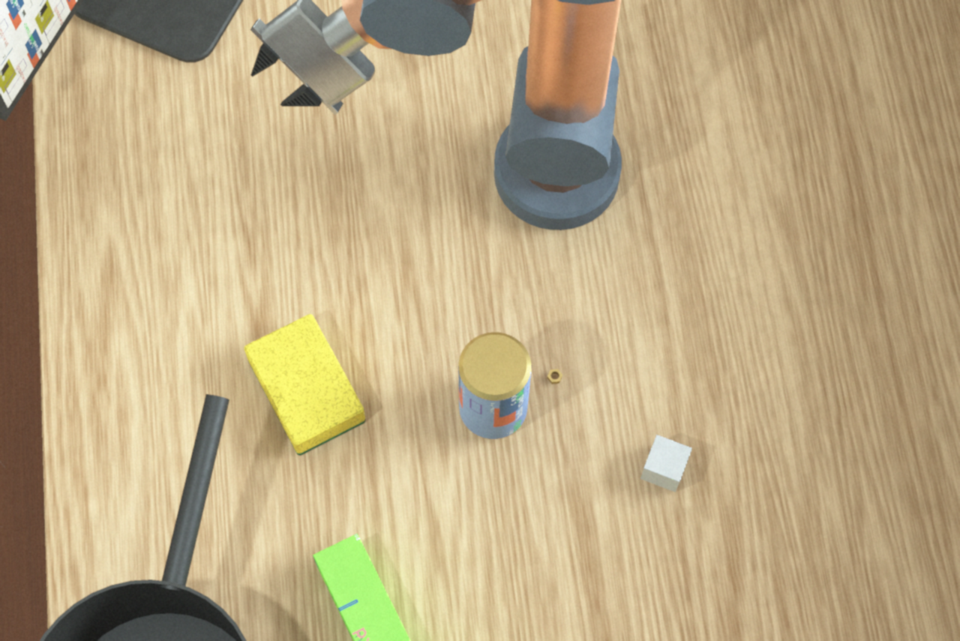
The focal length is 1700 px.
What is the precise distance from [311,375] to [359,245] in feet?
0.533

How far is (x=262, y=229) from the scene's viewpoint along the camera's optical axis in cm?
171.6

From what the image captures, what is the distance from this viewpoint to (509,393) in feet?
5.003

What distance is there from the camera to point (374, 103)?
5.809 ft

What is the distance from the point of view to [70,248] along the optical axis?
170.7 centimetres

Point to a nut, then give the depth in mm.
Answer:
(556, 372), 1656 mm

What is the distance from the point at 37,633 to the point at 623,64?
1.085 m

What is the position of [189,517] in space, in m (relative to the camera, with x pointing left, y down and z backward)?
(0.253, 0.171, -1.476)

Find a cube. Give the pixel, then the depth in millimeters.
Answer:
[666, 463], 1590 millimeters

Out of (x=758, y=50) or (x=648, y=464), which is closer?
(x=648, y=464)

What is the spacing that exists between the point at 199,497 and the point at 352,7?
0.453 meters

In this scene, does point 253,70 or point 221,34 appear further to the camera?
point 221,34

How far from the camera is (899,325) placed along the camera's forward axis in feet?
5.516

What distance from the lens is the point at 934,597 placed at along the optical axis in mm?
1581

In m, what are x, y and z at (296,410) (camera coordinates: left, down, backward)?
(0.173, 0.085, -1.606)

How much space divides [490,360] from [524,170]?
0.203 metres

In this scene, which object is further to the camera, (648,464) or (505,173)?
(505,173)

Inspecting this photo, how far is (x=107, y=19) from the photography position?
179.4 cm

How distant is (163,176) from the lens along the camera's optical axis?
5.702 ft
